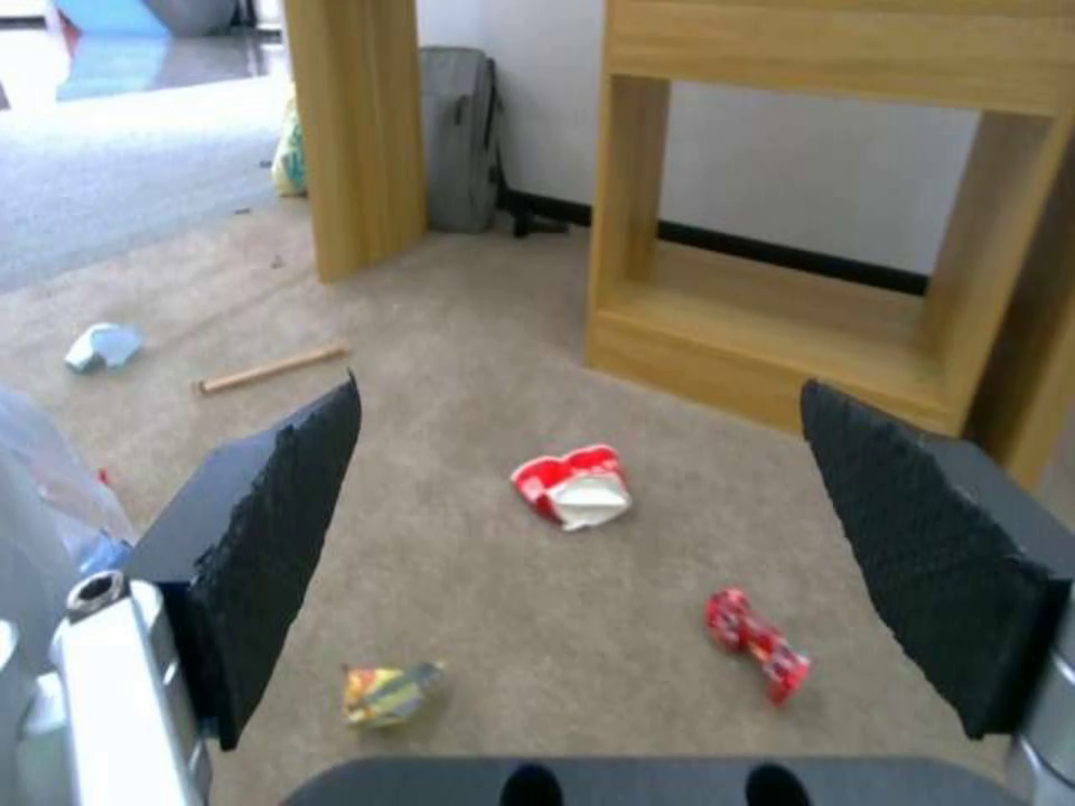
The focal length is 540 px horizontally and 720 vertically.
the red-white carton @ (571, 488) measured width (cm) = 13.0
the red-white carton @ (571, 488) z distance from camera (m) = 0.704
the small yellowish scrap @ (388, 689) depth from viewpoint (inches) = 19.7
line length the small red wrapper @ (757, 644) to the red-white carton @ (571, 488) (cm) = 25.8
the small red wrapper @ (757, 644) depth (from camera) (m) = 0.551
